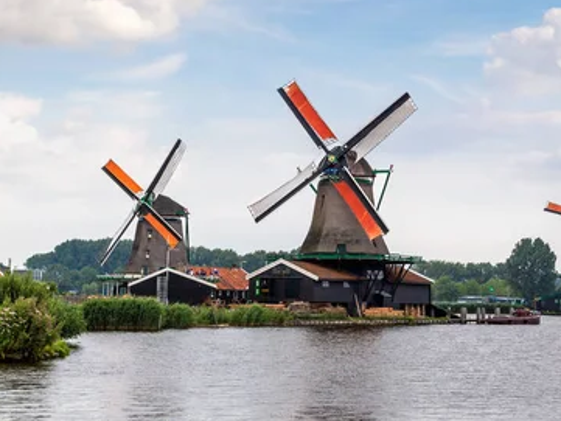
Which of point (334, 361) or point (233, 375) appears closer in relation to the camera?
point (233, 375)

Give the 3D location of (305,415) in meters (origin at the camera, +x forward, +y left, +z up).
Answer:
(27.69, -0.61, -5.04)

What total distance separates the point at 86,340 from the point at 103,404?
102ft

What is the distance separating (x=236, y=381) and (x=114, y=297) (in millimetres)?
39275

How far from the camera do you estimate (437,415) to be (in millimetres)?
28146

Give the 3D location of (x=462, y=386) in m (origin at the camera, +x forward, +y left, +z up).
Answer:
(36.33, -5.88, -5.68)

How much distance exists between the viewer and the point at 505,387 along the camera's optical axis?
36274mm

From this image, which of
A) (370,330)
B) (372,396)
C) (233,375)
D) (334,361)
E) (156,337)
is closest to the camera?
(372,396)

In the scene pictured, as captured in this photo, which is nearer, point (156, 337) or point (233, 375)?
point (233, 375)

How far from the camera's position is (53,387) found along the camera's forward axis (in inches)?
1272

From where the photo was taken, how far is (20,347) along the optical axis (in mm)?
40421

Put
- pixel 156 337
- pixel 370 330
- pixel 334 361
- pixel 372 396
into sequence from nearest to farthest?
pixel 372 396
pixel 334 361
pixel 156 337
pixel 370 330

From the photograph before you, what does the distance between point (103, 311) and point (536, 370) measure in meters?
34.9

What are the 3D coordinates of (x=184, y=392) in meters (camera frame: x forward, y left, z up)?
(32.81, 2.80, -5.28)

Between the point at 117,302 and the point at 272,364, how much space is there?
1165 inches

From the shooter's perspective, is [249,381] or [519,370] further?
[519,370]

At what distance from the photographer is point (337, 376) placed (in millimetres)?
39117

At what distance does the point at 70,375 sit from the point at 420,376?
12.2m

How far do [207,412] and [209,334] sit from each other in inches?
1672

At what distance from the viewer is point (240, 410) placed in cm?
2840

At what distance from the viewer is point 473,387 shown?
1412 inches

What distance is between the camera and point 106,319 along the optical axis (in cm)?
7203

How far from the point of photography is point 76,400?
29.4 meters
